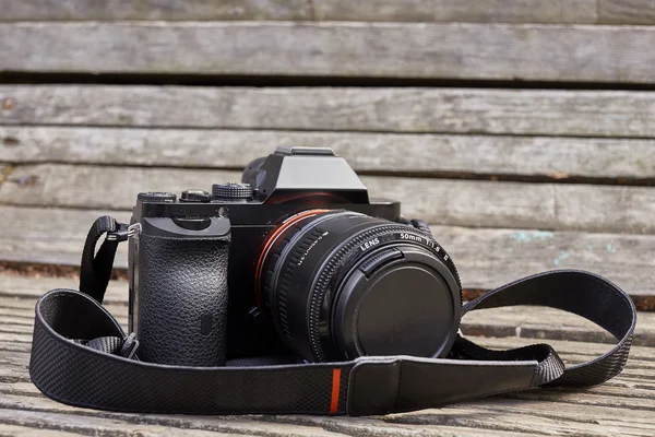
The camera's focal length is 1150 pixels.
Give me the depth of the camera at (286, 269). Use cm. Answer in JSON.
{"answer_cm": 47.0}
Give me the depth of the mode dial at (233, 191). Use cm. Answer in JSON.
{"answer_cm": 50.4}
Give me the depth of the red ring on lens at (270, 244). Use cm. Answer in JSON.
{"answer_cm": 49.5}
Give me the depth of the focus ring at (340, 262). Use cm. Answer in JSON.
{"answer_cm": 44.3}
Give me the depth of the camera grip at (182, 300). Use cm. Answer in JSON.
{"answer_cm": 46.2}
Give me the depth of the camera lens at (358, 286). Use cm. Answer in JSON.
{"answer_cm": 43.5}
